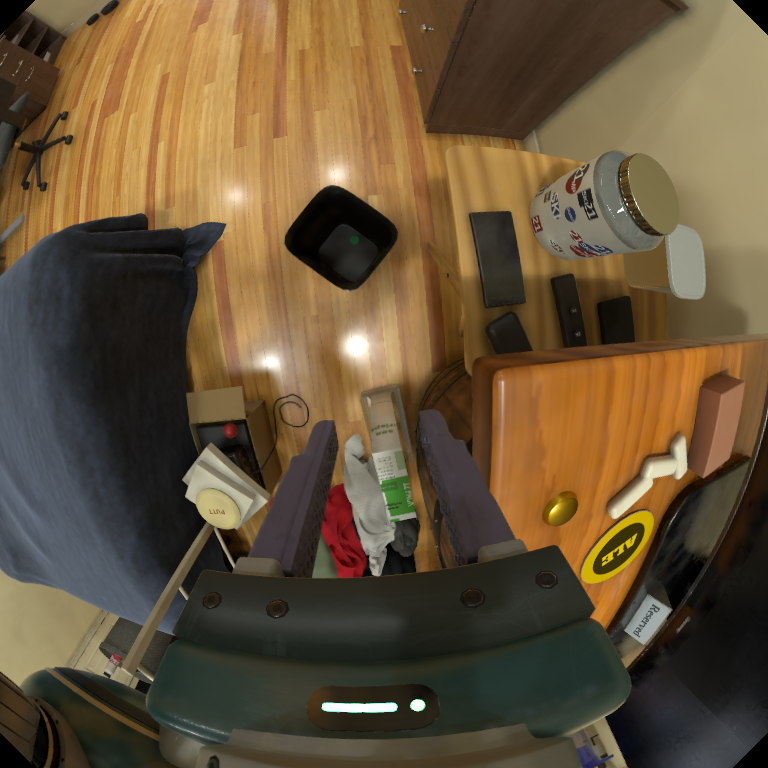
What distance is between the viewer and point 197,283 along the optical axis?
103.8 cm

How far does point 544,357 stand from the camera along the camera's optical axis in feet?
0.60

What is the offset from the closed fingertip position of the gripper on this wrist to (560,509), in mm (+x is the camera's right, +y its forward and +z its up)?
(130, 21, -66)

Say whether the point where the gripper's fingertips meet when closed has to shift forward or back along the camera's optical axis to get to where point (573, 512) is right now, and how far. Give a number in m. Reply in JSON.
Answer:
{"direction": "forward", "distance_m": 0.023}

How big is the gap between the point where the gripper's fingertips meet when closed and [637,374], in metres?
0.18

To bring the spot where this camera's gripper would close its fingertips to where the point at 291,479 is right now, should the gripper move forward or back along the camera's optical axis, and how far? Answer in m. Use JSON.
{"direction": "back", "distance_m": 0.057}

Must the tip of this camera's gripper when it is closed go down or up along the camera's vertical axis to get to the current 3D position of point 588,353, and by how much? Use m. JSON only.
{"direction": "up", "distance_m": 0.045}

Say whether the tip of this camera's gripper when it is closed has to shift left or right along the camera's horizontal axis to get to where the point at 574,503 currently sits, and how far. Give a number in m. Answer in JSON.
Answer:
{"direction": "right", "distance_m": 0.142}

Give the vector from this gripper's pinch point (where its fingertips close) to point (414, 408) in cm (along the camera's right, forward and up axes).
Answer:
(12.2, 104.4, -7.1)

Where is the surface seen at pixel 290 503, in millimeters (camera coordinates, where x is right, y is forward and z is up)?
(-31, 95, -40)

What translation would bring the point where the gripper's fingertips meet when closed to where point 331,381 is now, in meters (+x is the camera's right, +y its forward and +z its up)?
(-0.195, 1.002, 0.034)

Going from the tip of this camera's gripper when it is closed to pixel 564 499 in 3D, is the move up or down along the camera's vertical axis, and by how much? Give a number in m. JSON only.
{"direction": "down", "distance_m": 0.058}

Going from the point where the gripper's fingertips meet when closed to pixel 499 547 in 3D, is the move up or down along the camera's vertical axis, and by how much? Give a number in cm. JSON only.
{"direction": "down", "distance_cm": 1.6}

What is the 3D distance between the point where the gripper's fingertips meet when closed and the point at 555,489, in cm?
13.6

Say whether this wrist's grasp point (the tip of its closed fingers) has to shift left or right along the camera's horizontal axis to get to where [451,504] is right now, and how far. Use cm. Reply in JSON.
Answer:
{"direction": "right", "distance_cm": 2.4}

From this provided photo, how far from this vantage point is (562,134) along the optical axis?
2.312 ft

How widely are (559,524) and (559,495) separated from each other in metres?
0.03

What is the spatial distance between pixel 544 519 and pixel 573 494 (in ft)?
0.09

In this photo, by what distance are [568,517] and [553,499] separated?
0.02 m

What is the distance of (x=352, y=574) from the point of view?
1.14m
